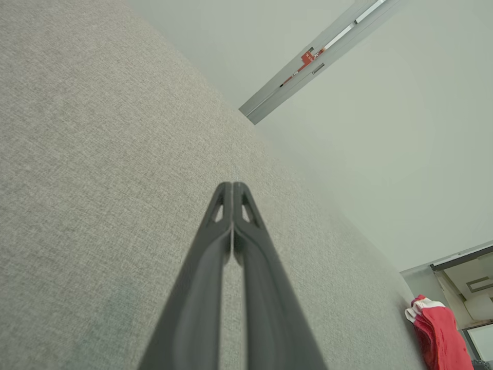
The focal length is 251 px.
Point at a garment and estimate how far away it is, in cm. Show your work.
Pixel: (440, 333)
Edges: (419, 343), (456, 328)
Size in the image = √((456 - 419)² + (343 - 328)²) = 40 px
True size ≈ 6.9 cm
Distance = focal length × true size / size in the image = 251 × 6.9 / 40 = 43.3 cm
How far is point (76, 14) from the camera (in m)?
0.25
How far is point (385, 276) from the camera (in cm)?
49.5
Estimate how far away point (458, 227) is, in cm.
88.4
